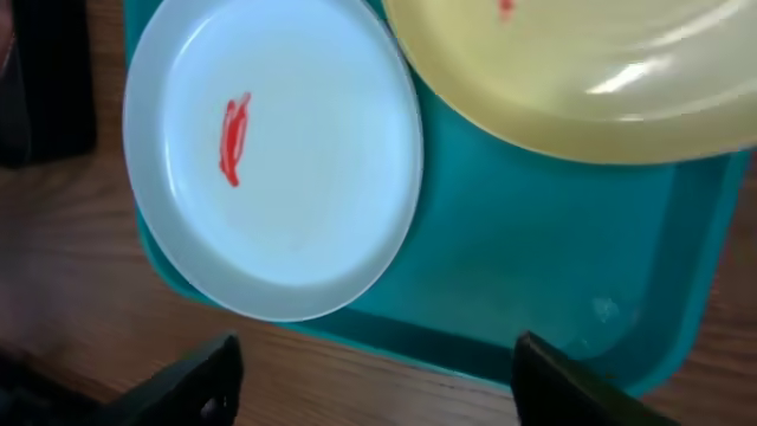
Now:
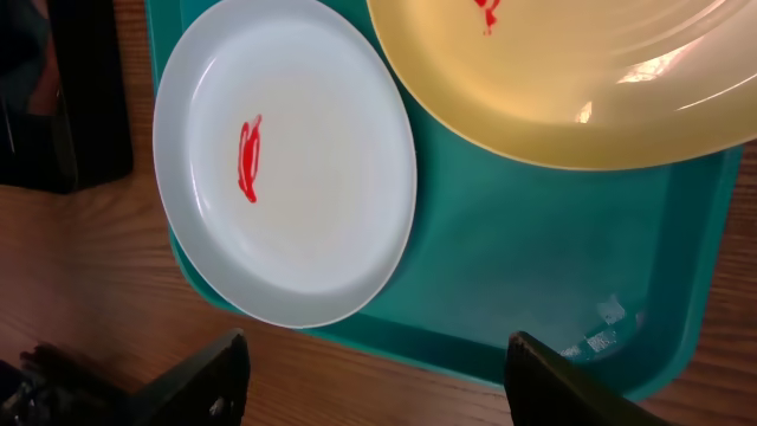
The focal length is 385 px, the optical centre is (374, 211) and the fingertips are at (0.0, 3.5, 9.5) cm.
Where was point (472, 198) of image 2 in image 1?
[474, 189]
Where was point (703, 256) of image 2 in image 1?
[704, 256]
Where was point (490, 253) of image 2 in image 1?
[488, 247]
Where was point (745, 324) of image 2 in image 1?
[735, 324]
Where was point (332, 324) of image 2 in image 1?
[318, 318]
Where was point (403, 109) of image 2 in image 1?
[411, 91]
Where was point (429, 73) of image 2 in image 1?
[440, 55]
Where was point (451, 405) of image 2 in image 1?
[436, 402]
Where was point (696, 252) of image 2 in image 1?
[696, 252]
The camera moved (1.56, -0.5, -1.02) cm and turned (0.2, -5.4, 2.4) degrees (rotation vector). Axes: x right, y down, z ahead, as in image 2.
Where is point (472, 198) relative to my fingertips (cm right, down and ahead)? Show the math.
In image 1: (474, 189)
Lens distortion: small
Without the rotation = (474, 189) rotated by (-0.2, 5.4, -2.4) degrees = (513, 185)
Shift in x = 513 − 472 = 41 px
Pixels from centre = 513 − 374 = 139 px
Depth = (focal length × move right − pixels from centre × move ahead) / shift = (385 × 1.56 − 139 × (-1.02)) / 41 = (600.6 − (-141.78)) / 41 = 742.38 / 41 = 18.1 cm
Right of the camera = (x − centre x) × depth / focal length = (472 − 374) × 18.1 / 385 = 4.6 cm
Down from the camera = (y − centre y) × depth / focal length = (198 − 211) × 18.1 / 385 = -0.6 cm
From the fingertips = (right, down, depth) − fingertips = (4.6, -0.6, 18.1) − (0.0, 3.5, 9.5) = (4.6, -4.1, 8.6) cm
Between the fingers? no
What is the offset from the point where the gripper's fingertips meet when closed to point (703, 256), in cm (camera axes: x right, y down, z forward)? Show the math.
In image 1: (704, 256)
Lens distortion: small
Without the rotation = (704, 256) rotated by (-0.2, 5.4, -2.4) degrees = (775, 246)
Shift in x = 775 − 703 = 72 px
Pixels from centre = 775 − 374 = 401 px
Depth = (focal length × move right − pixels from centre × move ahead) / shift = (385 × 1.56 − 401 × (-1.02)) / 72 = (600.6 − (-409.02)) / 72 = 1009.62 / 72 = 14.0 cm
Right of the camera = (x − centre x) × depth / focal length = (703 − 374) × 14.0 / 385 = 12.0 cm
Down from the camera = (y − centre y) × depth / focal length = (256 − 211) × 14.0 / 385 = 1.6 cm
From the fingertips = (right, down, depth) − fingertips = (12.0, 1.6, 14.0) − (0.0, 3.5, 9.5) = (12.0, -1.9, 4.5) cm
Between the fingers? no
